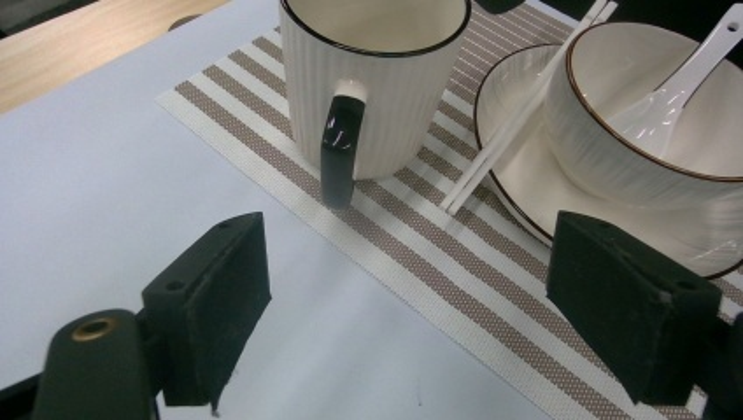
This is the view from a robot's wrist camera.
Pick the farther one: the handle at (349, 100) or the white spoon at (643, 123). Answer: white spoon
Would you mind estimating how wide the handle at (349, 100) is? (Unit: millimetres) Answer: 13
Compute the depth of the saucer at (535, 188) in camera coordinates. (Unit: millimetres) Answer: 241
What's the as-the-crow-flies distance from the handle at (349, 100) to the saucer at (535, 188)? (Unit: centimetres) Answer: 14.5
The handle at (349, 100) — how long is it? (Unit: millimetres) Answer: 55
